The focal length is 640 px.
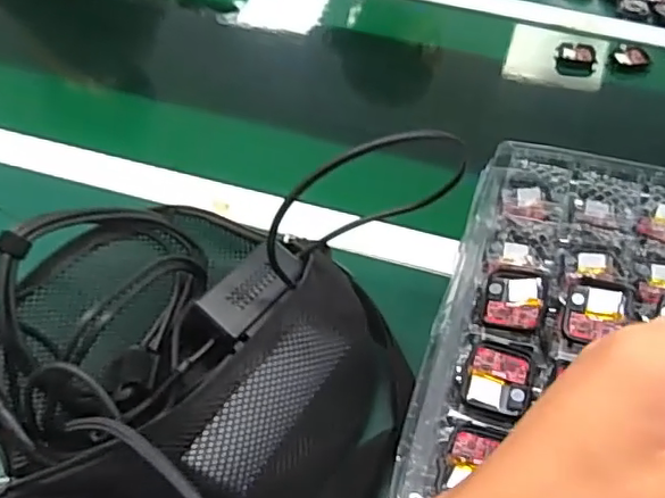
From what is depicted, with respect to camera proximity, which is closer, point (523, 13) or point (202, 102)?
point (523, 13)

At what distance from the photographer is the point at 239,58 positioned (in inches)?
74.43

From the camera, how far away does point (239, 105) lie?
77.05 inches

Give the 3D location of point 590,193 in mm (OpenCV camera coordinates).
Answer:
(183, -39, 434)

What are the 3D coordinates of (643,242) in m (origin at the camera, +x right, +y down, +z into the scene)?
(0.204, -0.004, 0.393)

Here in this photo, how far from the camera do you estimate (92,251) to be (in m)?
0.482

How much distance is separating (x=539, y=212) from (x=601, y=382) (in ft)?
0.873

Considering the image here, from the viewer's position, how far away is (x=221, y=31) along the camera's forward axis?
6.033 ft

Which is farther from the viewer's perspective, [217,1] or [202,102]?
[202,102]

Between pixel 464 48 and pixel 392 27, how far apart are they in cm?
15.3

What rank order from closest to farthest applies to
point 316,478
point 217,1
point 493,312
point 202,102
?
point 493,312 → point 316,478 → point 217,1 → point 202,102

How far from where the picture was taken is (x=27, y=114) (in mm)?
1927

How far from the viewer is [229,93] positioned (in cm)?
194.6

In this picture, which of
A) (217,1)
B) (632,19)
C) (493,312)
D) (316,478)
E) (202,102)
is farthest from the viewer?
(202,102)

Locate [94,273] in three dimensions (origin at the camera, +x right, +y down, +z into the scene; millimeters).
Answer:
(-160, 19, 481)

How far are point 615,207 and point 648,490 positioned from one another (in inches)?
11.54

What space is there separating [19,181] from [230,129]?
3.833ft

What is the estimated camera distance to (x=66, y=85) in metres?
1.897

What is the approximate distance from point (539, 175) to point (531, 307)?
0.426 feet

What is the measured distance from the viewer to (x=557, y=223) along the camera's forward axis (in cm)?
41.4

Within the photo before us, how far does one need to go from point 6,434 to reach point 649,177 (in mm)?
439

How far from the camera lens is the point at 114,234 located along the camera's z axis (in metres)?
0.490

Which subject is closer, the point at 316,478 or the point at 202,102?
the point at 316,478
